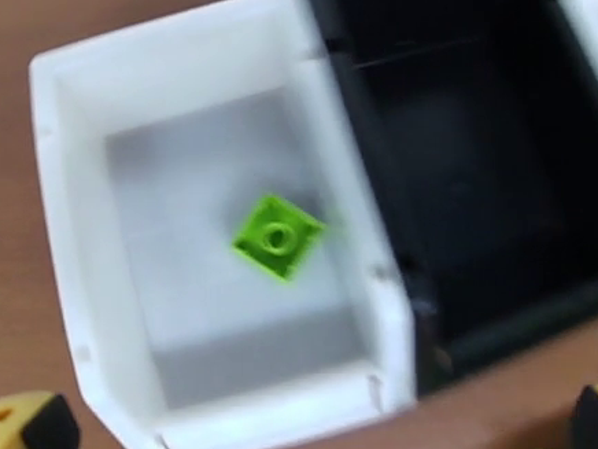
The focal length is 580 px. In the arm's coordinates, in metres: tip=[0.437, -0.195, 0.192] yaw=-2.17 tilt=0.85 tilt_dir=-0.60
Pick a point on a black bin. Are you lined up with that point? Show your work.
Black bin: at (476, 157)
Spot straight below the gripper: (308, 403)
Gap right in the picture: about 0.088 m
Gap up in the picture: about 0.119 m
Picture right, in the arm's axes = (cos(yaw), sin(yaw)) = (cos(-2.17), sin(-2.17)) = (-0.564, -0.826)
Picture up, in the arm's axes = (-sin(yaw), cos(yaw)) = (0.826, -0.564)
Move = gap right * picture right + gap up * picture up = 0.088 * (-0.564, -0.826) + 0.119 * (0.826, -0.564) = (0.049, -0.140) m
New position = tip + move = (0.437, -0.195) + (0.049, -0.140) = (0.486, -0.335) m
Length of the move = sqrt(0.049^2 + (-0.140)^2) = 0.148 m
Lined up (within 0.02 m)? 0.148 >= 0.02, so no
